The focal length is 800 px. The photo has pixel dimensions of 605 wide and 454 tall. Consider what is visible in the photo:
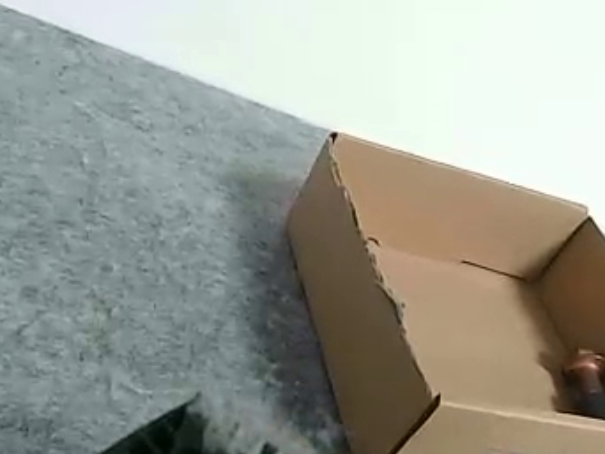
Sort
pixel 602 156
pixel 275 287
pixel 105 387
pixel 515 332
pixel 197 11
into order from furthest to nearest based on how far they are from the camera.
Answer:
pixel 602 156
pixel 197 11
pixel 515 332
pixel 275 287
pixel 105 387

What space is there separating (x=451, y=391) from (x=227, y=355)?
0.336 feet

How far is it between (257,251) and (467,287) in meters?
0.12

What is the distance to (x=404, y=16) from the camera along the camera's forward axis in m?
0.46

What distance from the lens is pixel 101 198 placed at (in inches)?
13.27

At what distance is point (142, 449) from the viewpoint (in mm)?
113

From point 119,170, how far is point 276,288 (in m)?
0.09

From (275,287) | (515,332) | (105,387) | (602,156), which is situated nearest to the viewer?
(105,387)

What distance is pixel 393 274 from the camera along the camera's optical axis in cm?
38.8

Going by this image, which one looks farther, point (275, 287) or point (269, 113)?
point (269, 113)

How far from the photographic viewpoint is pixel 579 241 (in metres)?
0.42

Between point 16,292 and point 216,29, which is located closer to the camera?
point 16,292

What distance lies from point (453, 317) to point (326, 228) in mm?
85

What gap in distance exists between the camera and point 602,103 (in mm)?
494

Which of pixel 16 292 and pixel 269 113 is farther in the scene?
pixel 269 113

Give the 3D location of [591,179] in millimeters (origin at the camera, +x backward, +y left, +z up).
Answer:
(-525, -183, 29)

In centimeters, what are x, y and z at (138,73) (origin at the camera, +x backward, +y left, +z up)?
(-43.9, 8.9, 8.3)

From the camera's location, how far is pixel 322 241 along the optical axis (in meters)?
0.34

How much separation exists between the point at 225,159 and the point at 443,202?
0.11 meters

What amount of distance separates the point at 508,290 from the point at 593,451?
0.15 m

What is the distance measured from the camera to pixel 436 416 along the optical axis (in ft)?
0.82

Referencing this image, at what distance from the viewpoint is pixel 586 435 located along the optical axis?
273mm

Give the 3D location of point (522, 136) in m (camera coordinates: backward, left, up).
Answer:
(-0.503, -0.134, 0.054)
